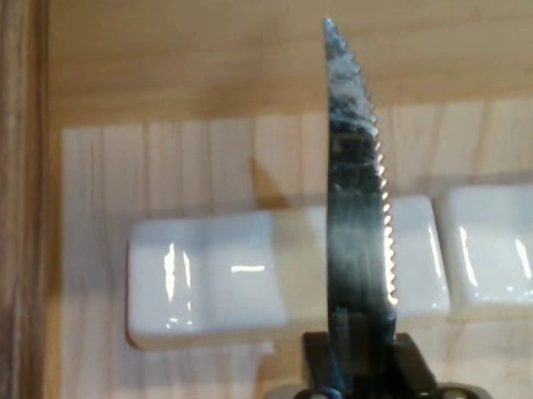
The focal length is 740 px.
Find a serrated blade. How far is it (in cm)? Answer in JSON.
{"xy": [361, 300], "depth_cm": 17.1}
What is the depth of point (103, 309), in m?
0.267
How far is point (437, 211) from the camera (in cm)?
24.9
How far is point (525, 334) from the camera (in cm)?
25.3
